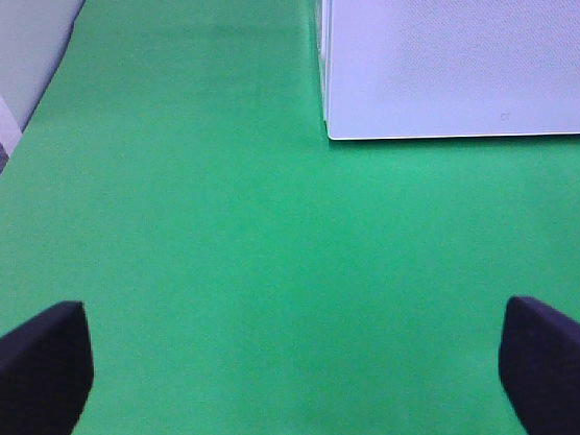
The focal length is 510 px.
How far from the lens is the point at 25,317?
0.413 m

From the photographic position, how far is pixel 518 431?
33.4 centimetres

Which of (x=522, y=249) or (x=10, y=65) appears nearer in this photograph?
(x=522, y=249)

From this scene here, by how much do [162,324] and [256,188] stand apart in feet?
0.521

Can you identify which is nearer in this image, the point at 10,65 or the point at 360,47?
the point at 360,47

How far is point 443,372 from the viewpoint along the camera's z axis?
0.363 meters

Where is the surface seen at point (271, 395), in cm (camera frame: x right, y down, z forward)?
(-1.2, 12.2, 35.9)

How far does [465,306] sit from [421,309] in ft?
0.110

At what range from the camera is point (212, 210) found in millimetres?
479

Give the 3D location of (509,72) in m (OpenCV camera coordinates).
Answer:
(0.198, -0.131, 0.460)

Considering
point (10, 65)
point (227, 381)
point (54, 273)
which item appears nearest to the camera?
point (227, 381)

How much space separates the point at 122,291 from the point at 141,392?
0.298ft

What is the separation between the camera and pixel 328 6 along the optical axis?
43.3 centimetres

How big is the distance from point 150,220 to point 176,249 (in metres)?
0.046

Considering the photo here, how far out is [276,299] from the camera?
1.344ft

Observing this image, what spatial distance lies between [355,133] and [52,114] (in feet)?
1.140

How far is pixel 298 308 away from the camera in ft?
1.323

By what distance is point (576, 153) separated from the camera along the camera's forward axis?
19.65 inches

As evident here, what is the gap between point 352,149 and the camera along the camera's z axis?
52.2cm

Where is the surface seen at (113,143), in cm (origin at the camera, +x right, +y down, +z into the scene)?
(-18.8, -7.9, 55.2)

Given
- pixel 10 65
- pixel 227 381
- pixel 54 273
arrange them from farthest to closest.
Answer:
pixel 10 65 → pixel 54 273 → pixel 227 381

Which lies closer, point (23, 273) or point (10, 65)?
point (23, 273)

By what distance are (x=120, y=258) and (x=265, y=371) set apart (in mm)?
167
